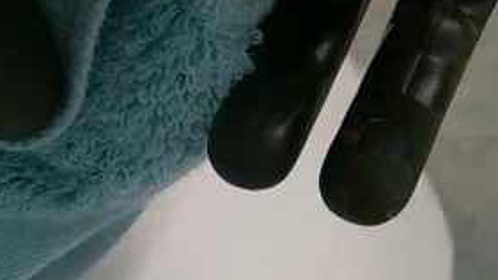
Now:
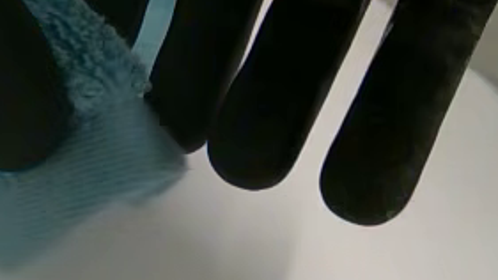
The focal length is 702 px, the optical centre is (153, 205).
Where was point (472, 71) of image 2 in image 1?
[426, 184]
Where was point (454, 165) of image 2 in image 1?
out of view
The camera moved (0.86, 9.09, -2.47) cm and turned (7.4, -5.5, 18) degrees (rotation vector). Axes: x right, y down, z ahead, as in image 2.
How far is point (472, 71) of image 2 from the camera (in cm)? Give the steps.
Match in image 1: (426, 184)
Lens distortion: small
Corrected for the turn = (426, 184) rotated by (-7.4, 5.5, -18) degrees = (498, 177)
Shift in y = 177 - 71 = 106 px
Pixels from centre = 177 - 205 = -28 px
Depth = (focal length * move down - pixels from centre * move ahead) / shift = (702 * 9.09 - (-28) * (-2.47)) / 106 = (6381.18 - 69.16) / 106 = 6312.02 / 106 = 59.5 cm
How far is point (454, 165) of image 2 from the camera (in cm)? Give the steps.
Match in image 1: out of view, so can't triangulate
Estimated depth ~ 39.9 cm
